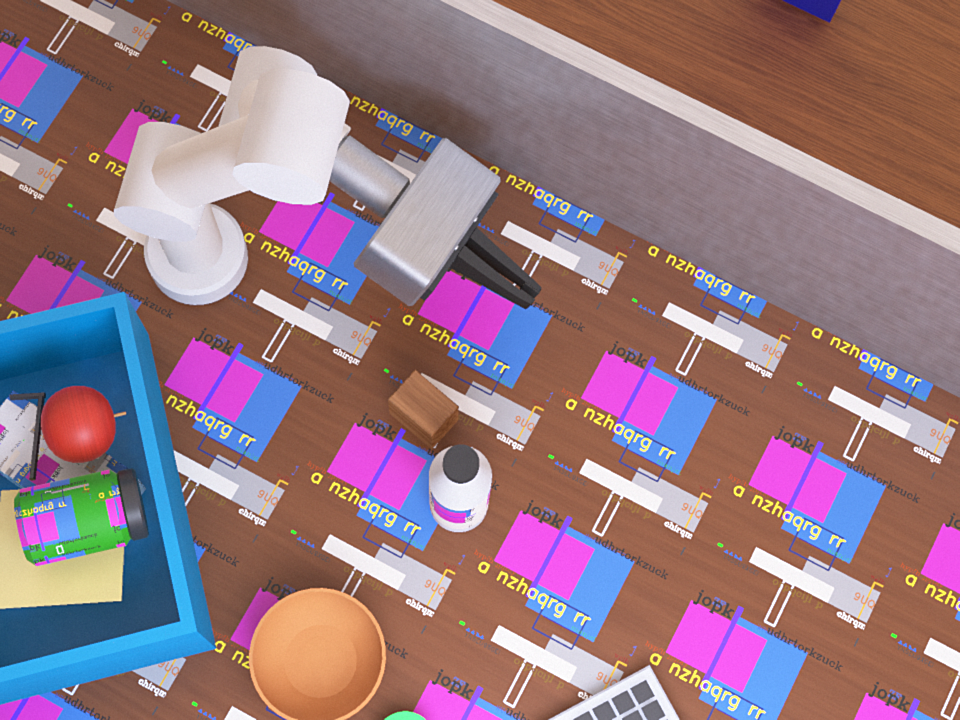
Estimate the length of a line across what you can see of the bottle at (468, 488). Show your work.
True size ~ 5.1 cm
Opposite edges: (429, 488), (490, 488)
Apparent size = 490 - 429 = 61 px
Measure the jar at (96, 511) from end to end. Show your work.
True size ~ 10.0 cm
Opposite edges: (18, 529), (142, 502)
Apparent size = sqrt((142 - 18)**2 + (529 - 502)**2) = 127 px
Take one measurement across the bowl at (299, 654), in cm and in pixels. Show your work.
True size ~ 11.7 cm
Opposite edges: (249, 654), (385, 654)
Apparent size = 385 - 249 = 136 px
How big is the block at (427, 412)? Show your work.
True size ~ 5.8 cm
Opposite edges: (398, 388), (448, 430)
Apparent size = sqrt((448 - 398)**2 + (430 - 388)**2) = 65 px
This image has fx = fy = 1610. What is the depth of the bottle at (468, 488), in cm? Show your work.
Depth = focal length * true size / apparent size = 1610 * 5.1 / 61 = 134.6 cm
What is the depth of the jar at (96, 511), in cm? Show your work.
Depth = focal length * true size / apparent size = 1610 * 10.0 / 127 = 126.8 cm
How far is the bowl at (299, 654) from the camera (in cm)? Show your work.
Depth = focal length * true size / apparent size = 1610 * 11.7 / 136 = 138.5 cm
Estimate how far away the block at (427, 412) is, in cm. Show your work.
Depth = focal length * true size / apparent size = 1610 * 5.8 / 65 = 143.7 cm
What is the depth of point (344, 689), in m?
1.408
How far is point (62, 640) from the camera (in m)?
1.416
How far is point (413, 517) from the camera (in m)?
1.458
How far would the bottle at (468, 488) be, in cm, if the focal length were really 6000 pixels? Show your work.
Depth = focal length * true size / apparent size = 6000 * 5.1 / 61 = 501.6 cm
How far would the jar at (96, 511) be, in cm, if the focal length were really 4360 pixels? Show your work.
Depth = focal length * true size / apparent size = 4360 * 10.0 / 127 = 343.3 cm
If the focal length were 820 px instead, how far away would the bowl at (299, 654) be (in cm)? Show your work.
Depth = focal length * true size / apparent size = 820 * 11.7 / 136 = 70.5 cm
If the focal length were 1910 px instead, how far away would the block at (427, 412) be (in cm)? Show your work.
Depth = focal length * true size / apparent size = 1910 * 5.8 / 65 = 170.4 cm
